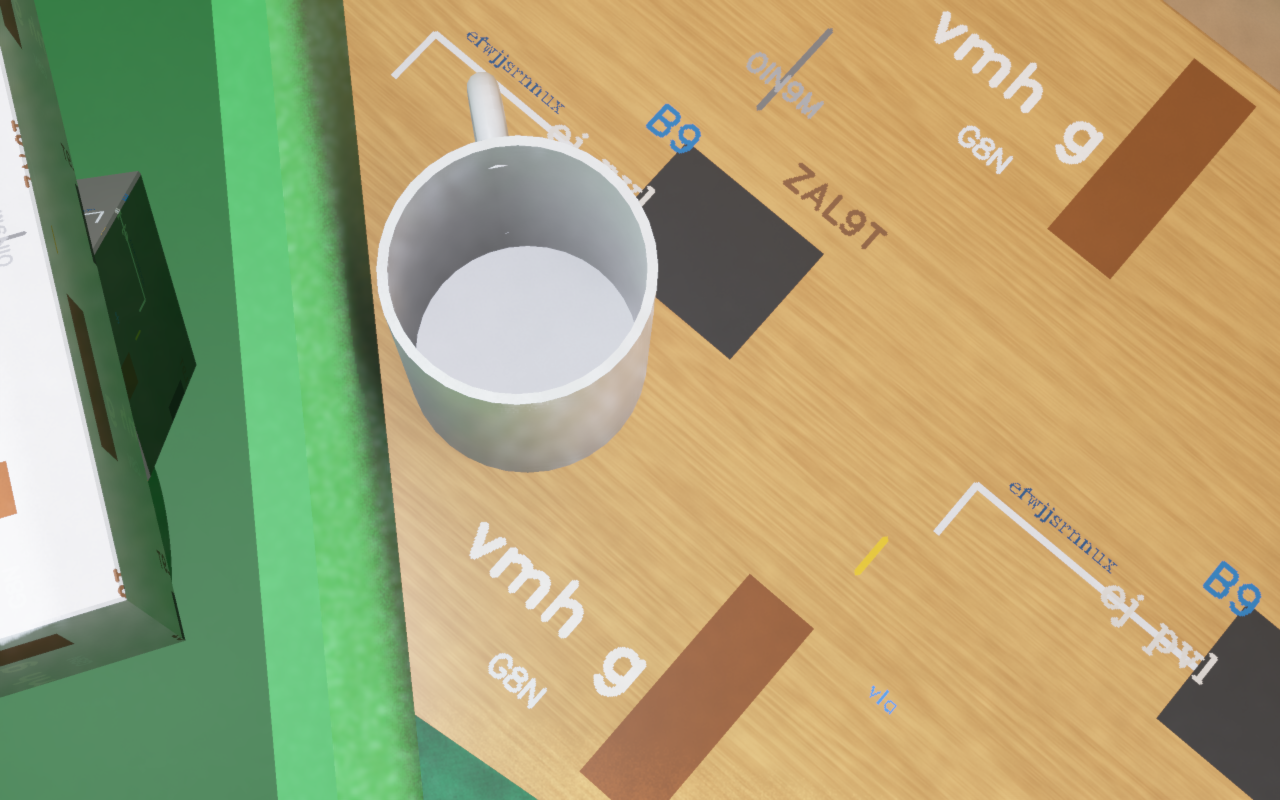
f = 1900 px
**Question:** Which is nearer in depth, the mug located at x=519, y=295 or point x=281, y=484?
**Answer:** point x=281, y=484

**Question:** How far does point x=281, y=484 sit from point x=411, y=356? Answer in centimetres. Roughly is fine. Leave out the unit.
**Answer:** 14

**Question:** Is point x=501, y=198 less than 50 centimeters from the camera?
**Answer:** Nope.

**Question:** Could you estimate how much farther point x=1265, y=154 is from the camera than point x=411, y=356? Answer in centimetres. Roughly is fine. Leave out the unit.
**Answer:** 13

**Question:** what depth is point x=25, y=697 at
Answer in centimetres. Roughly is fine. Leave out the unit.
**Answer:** 61

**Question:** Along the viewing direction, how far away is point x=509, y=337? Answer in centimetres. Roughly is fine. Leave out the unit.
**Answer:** 64

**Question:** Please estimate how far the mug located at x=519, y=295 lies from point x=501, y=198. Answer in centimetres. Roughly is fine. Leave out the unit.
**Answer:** 5

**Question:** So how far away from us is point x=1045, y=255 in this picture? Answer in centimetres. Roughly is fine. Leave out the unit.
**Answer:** 66

